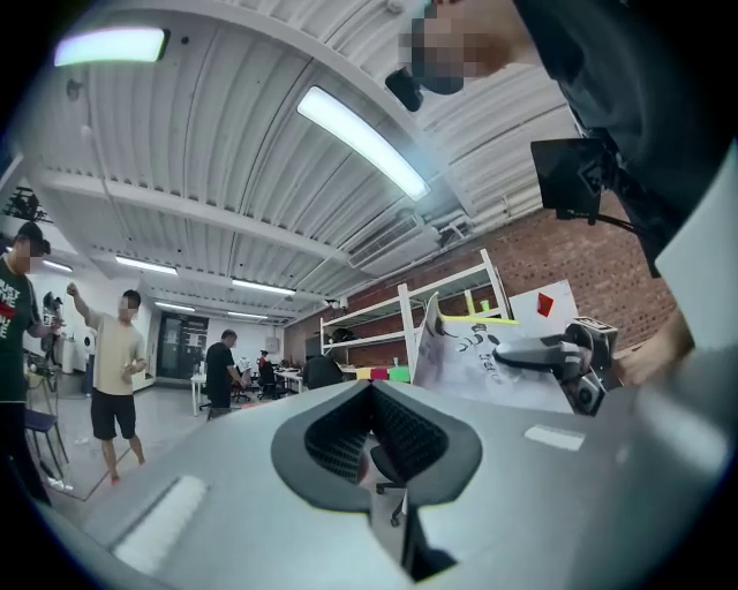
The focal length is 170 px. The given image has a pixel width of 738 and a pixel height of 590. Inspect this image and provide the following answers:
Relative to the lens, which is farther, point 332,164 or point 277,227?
point 277,227

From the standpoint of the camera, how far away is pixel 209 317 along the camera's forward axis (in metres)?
4.328

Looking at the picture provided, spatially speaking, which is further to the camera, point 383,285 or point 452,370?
point 383,285

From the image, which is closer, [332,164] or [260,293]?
[332,164]

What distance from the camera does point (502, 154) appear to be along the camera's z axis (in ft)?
4.204

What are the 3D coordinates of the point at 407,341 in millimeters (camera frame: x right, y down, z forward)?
(429, 518, 1911)

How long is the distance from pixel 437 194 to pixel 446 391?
2.285m

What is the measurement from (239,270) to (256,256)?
75.5cm

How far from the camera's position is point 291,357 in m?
5.663

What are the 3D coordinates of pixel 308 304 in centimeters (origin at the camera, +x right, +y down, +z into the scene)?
(-189.2, 27.6, 523.3)

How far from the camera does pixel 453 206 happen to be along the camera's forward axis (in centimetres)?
205.1

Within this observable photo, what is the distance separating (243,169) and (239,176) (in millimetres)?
111

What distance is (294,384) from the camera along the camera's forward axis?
16.898 ft

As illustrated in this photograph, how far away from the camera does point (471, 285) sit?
6.329ft

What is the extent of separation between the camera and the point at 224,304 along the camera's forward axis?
4.244 m

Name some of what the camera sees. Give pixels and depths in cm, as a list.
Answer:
- book [486, 353]: 20.3 cm

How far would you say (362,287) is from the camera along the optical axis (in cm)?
360.6

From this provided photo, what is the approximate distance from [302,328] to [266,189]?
4.633 metres
